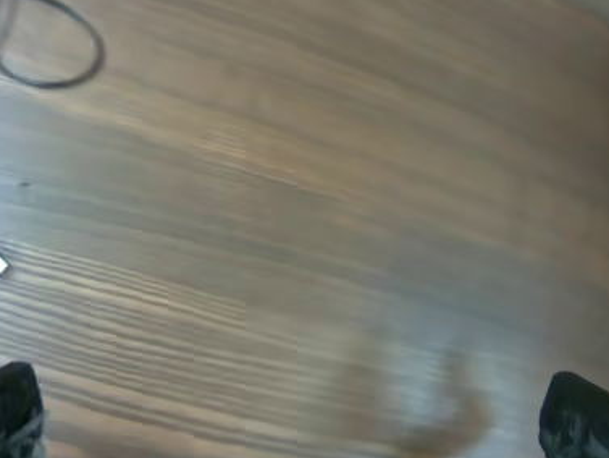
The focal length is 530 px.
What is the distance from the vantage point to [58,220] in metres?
0.43

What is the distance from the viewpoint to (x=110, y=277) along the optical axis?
44.0cm

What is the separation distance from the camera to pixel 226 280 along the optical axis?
0.47 meters

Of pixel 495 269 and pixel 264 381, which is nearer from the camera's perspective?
pixel 264 381

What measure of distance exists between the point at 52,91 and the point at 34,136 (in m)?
0.04

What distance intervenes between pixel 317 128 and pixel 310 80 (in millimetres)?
54

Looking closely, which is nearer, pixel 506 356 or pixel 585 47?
pixel 506 356

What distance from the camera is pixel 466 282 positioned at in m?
0.57

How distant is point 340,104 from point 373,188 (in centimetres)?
9.6

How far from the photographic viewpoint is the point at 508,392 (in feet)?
1.85

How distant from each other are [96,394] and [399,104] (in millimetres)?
417

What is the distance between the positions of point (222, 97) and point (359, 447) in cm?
35.5

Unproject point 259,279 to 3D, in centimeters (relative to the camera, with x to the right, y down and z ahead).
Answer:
(-4.2, 4.6, 48.6)

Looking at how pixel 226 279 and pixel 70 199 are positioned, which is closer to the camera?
pixel 70 199

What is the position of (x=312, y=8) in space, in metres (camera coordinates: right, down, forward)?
(0.009, -0.241, 0.566)

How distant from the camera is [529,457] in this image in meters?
0.56

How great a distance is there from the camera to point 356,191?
1.777ft

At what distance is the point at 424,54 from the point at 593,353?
15.84 inches

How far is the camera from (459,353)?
55.1 centimetres

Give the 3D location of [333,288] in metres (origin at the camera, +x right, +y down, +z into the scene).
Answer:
(0.028, 0.057, 0.512)

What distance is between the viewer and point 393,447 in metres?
0.51

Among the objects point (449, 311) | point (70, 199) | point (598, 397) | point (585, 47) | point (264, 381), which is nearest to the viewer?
point (598, 397)

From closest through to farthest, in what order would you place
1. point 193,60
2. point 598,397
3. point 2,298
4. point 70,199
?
point 598,397 → point 2,298 → point 70,199 → point 193,60
